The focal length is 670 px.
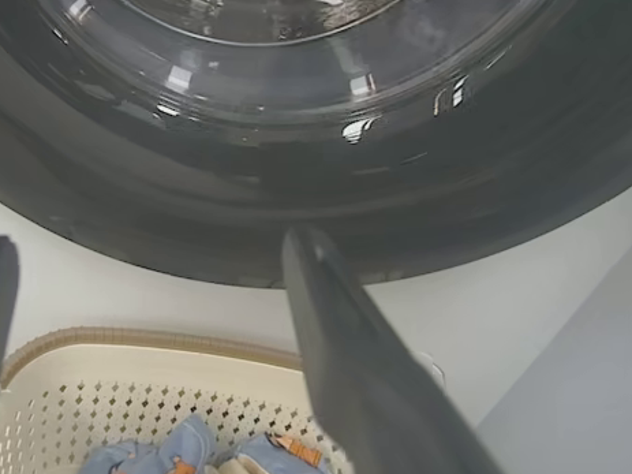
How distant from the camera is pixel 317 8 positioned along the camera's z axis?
14.02 inches

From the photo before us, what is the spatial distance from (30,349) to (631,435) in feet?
1.83

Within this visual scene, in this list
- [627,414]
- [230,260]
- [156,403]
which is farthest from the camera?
[627,414]

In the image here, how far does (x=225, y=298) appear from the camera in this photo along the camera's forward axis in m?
0.46

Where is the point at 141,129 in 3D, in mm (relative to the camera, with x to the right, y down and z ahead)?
(-91, -55, 345)

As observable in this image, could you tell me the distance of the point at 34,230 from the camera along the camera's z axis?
40.2cm

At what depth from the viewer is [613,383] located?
0.76 metres

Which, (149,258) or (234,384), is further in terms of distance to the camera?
(234,384)

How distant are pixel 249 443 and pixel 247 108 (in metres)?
0.25

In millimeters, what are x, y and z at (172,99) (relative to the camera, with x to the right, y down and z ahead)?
(-78, -75, 363)

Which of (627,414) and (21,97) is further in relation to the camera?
(627,414)

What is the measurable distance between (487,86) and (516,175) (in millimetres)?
49

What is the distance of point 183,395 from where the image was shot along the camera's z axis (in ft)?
1.57

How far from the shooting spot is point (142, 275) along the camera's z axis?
1.445ft

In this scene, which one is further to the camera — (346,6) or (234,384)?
(234,384)

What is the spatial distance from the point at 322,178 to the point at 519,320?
20.9cm

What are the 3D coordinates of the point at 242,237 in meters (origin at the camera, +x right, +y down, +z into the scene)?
(-0.041, 0.001, 0.377)

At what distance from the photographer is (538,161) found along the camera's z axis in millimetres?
365

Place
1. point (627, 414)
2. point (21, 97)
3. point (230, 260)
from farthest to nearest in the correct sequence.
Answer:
point (627, 414) > point (230, 260) > point (21, 97)

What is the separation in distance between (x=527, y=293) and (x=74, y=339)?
0.29m

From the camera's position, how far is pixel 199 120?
0.36m

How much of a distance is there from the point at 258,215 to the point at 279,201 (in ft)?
0.04

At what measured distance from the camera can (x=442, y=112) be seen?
359mm
